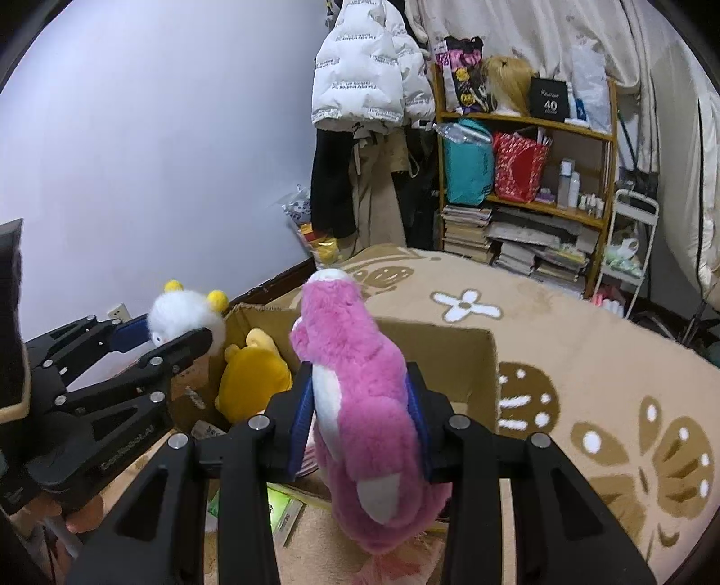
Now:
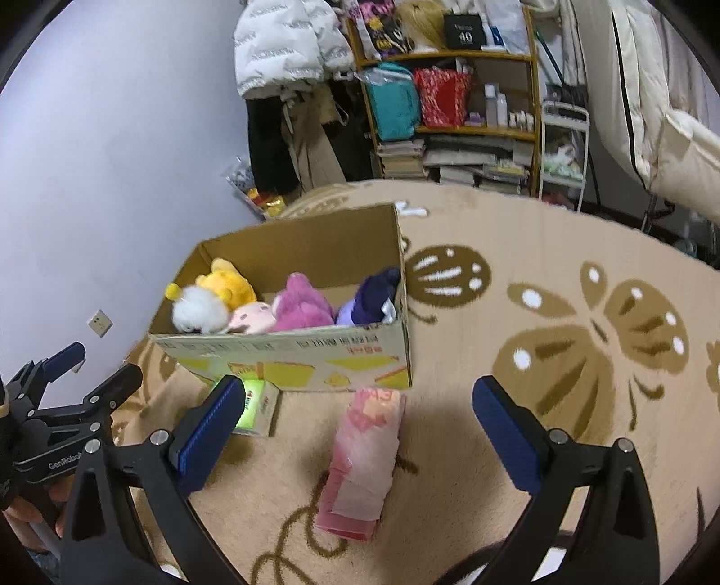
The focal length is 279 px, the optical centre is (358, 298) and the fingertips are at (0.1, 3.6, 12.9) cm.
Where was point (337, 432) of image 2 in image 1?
[361, 569]
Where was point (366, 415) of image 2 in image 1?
[399, 562]
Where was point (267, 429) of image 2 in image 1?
[282, 542]
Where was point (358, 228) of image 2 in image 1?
[441, 348]
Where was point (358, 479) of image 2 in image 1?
out of view
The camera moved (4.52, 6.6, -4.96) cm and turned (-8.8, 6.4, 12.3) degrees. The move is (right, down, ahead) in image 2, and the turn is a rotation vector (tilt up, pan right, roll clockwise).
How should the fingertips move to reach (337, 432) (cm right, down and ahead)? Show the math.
Same point in image 1: (361, 569)
Lens distortion: too large to triangulate
Estimated depth: about 21.6 cm
Right of the camera: about -1.8 cm
Down from the camera: about 11.3 cm
Offset = (right, down, depth) - fingertips = (-1.8, 11.3, 21.6) - (0.1, 3.6, 12.9) = (-1.9, 7.7, 8.7) cm
Would closing now pinch that exact spot? no
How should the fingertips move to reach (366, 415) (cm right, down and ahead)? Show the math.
Same point in image 1: (399, 562)
Lens distortion: too large to triangulate
Estimated depth: about 21.0 cm
Right of the camera: about 0.6 cm
Down from the camera: about 9.4 cm
Offset = (right, down, depth) - fingertips = (0.6, 9.4, 21.0) - (0.1, 3.6, 12.9) = (0.5, 5.8, 8.1) cm
Would closing now pinch that exact spot? no
